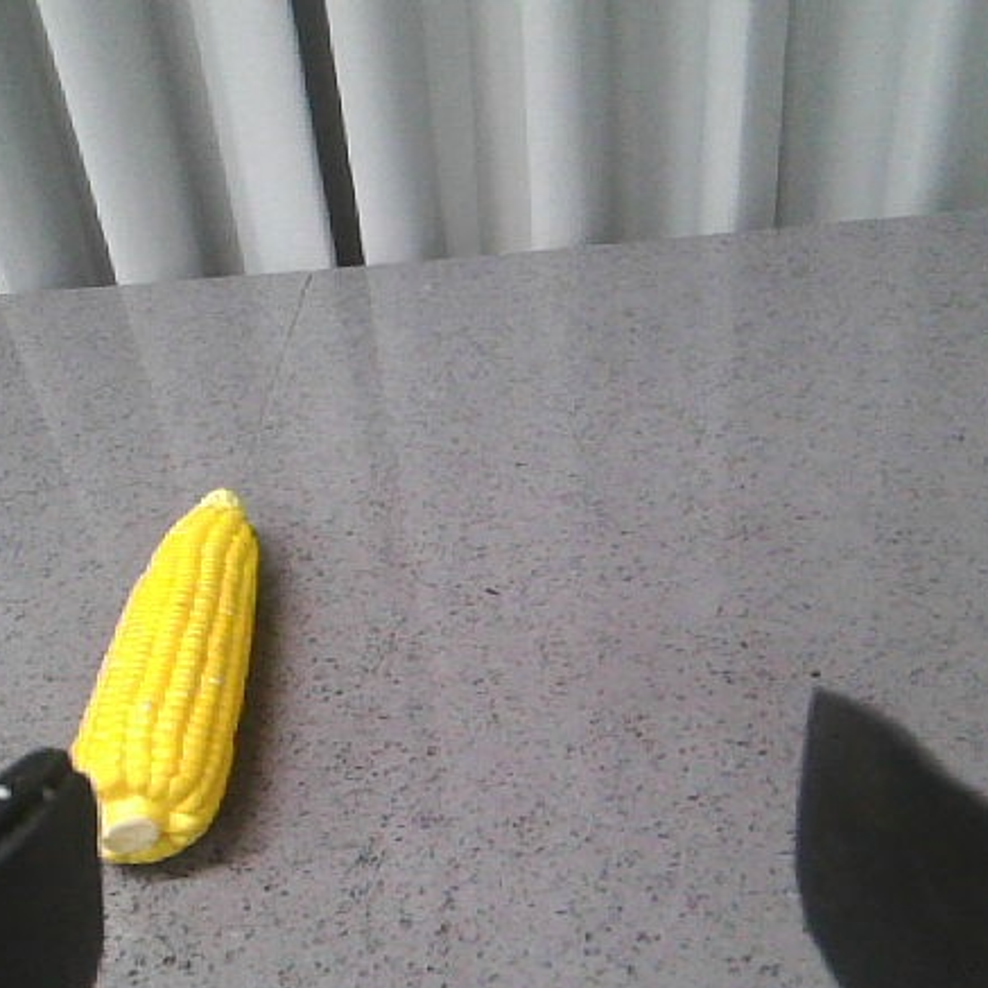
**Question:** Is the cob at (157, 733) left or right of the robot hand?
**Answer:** Left

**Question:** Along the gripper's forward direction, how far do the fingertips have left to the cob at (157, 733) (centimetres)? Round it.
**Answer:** 19 cm

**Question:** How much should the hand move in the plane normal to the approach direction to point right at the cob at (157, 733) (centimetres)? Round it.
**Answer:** Left by 9 cm, down by 11 cm

